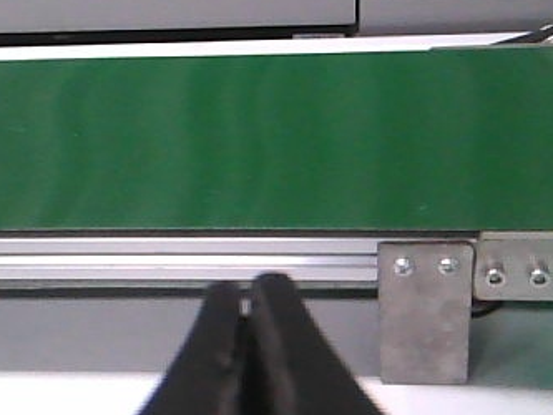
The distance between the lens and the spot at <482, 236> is 29.5 centimeters.
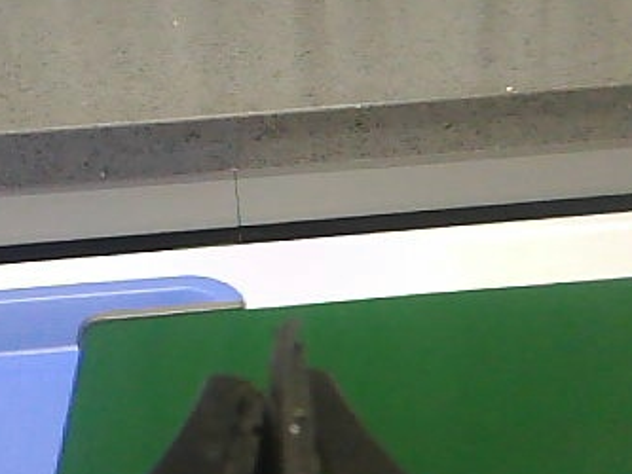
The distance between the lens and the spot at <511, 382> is 39.4 centimeters.
